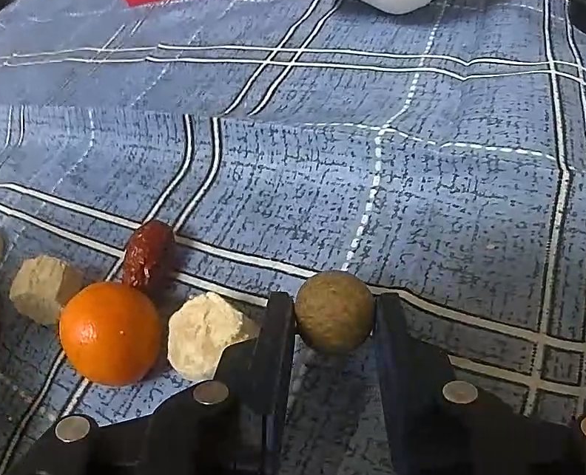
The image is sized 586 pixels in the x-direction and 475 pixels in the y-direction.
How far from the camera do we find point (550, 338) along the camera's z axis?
0.120 metres

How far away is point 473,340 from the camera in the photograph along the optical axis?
0.127 meters

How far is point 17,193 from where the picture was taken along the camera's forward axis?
0.219 m

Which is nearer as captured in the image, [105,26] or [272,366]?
[272,366]

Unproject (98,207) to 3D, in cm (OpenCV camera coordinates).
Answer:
(-9.0, -1.2, 19.7)

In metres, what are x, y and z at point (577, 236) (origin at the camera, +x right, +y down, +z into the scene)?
(0.096, 0.001, 0.134)

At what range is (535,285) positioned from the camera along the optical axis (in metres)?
0.131

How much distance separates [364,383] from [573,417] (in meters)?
0.062

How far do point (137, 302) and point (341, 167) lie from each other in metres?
0.092

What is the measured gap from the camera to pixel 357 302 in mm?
112

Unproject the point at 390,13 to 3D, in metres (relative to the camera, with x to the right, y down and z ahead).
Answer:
(0.059, -0.139, 0.255)

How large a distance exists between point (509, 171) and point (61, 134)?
0.774 ft

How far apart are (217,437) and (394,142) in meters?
0.127

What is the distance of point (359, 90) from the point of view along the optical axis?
210mm

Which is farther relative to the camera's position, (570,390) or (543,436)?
(570,390)

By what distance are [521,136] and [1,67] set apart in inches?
17.13

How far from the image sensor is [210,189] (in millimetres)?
190

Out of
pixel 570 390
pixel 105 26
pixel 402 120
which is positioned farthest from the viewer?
pixel 105 26

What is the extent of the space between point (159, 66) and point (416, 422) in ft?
0.859

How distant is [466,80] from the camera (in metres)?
0.198

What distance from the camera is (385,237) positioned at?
15.6 cm

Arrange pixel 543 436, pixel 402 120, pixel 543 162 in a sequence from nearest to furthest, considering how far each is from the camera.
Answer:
1. pixel 543 436
2. pixel 543 162
3. pixel 402 120

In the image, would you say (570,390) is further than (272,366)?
Yes
